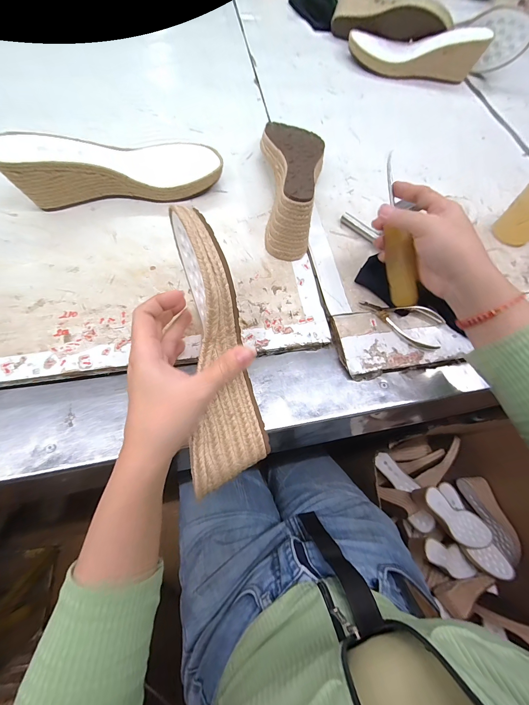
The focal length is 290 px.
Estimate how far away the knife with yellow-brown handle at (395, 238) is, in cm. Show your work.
Edges: (391, 151), (400, 308)
Real span ≈ 17.1 cm
Span in pixels = √((400 - 391)² + (308 - 151)²) = 157 px
Depth = focal length × real span / span in pixels = 290 × 17.1 / 157 = 31.6 cm
